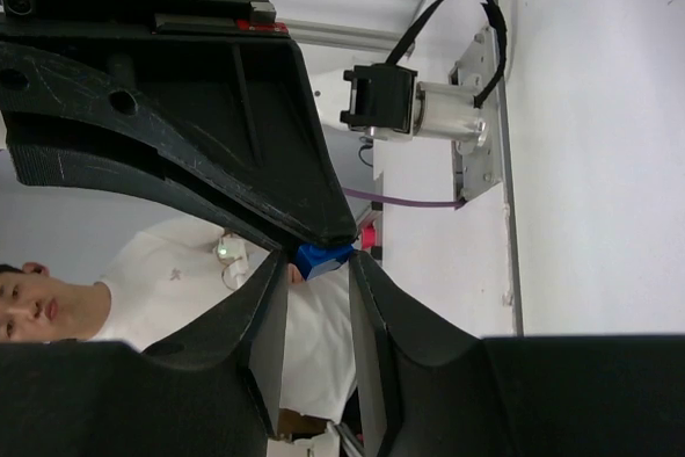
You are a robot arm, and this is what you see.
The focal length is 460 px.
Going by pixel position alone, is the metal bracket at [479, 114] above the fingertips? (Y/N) Y
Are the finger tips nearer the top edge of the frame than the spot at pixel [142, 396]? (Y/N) Y
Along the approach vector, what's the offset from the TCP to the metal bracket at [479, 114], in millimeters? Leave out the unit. 331
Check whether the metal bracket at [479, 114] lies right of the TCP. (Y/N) Y
